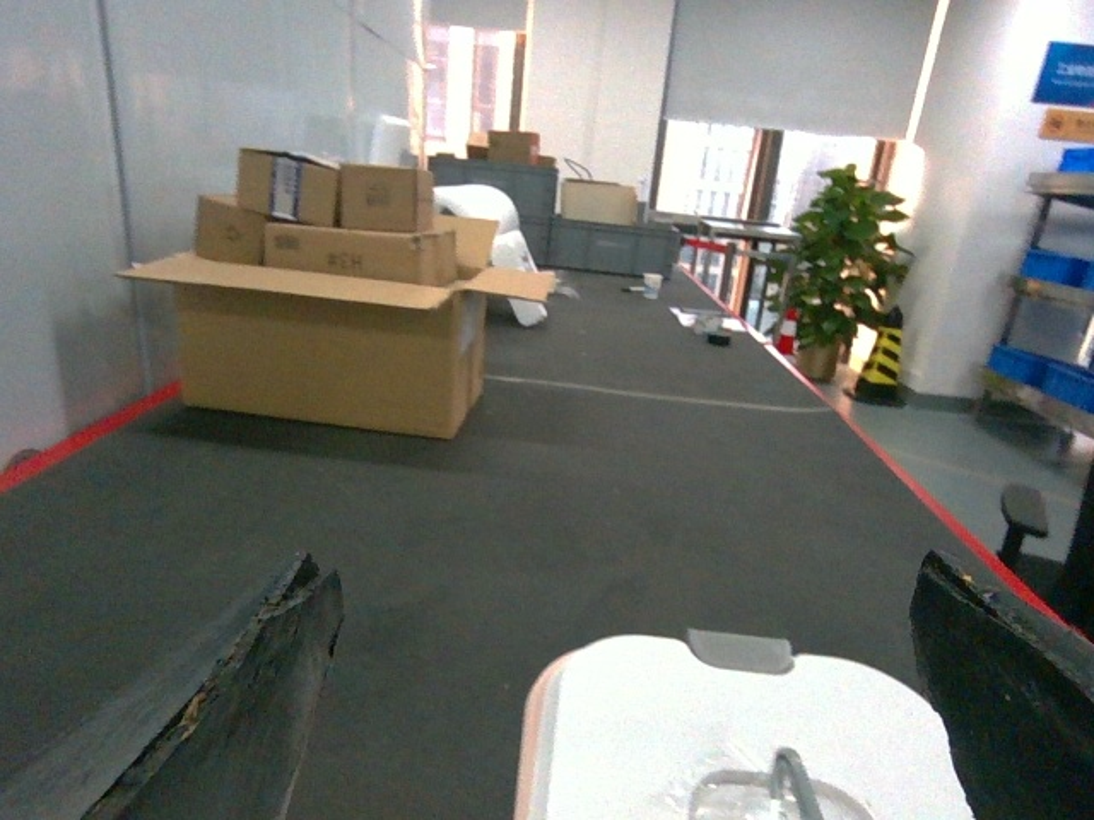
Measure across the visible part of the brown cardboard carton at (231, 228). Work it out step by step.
True size ≈ 10.8 cm
Edges: (195, 224), (261, 232)
Apparent size = √((261 − 195)² + (232 − 224)²) = 66 px
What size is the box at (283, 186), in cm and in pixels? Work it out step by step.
True size ≈ 15.3 cm
Edges: (238, 181), (337, 193)
Apparent size = √((337 − 238)² + (193 − 181)²) = 100 px
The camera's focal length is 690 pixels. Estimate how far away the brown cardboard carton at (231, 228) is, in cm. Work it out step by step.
Distance from the camera = focal length × true size / apparent size = 690 × 10.8 / 66 = 112.9 cm
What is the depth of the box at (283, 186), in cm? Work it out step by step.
Distance from the camera = focal length × true size / apparent size = 690 × 15.3 / 100 = 105.6 cm
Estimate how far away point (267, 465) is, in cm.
97.2
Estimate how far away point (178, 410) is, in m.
1.127
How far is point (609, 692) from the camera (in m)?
0.389
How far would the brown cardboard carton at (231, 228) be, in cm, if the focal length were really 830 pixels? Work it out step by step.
Distance from the camera = focal length × true size / apparent size = 830 × 10.8 / 66 = 135.8 cm
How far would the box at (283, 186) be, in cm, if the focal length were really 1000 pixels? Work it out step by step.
Distance from the camera = focal length × true size / apparent size = 1000 × 15.3 / 100 = 153.0 cm
